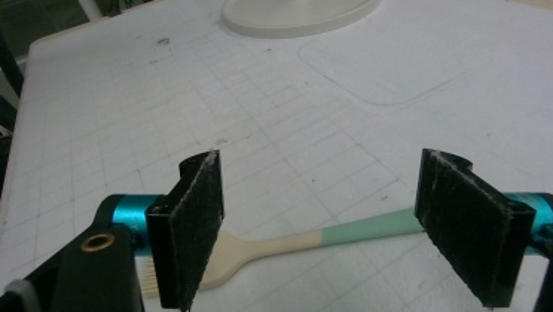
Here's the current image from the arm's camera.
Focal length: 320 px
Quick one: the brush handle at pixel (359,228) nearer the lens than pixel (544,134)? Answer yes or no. yes
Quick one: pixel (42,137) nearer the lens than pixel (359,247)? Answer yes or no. no
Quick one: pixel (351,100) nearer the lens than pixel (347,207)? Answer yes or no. no
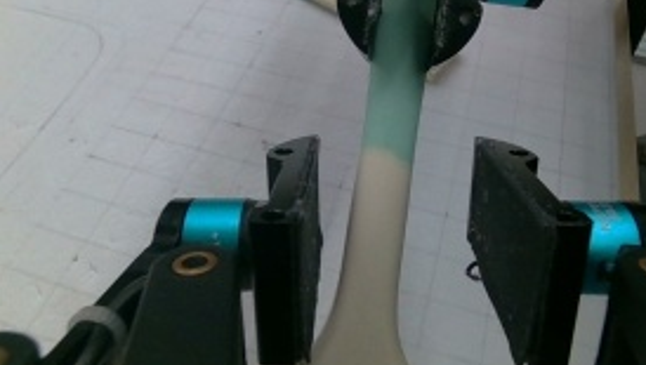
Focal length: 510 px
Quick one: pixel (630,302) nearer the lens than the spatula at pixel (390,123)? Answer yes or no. yes
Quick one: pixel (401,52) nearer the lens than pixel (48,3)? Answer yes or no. yes
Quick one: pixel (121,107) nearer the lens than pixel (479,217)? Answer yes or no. no
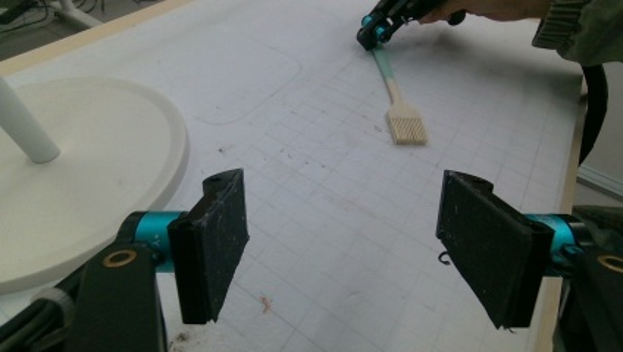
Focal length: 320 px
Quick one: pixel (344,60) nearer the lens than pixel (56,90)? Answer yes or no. no
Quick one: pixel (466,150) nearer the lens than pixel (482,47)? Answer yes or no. yes
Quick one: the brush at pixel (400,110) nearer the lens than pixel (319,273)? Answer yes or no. no
